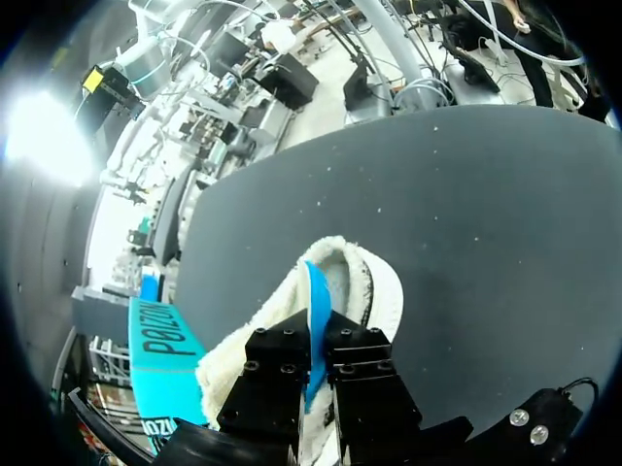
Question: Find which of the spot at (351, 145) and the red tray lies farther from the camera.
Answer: can't see any red tray

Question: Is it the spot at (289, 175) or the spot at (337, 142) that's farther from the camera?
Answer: spot at (289, 175)

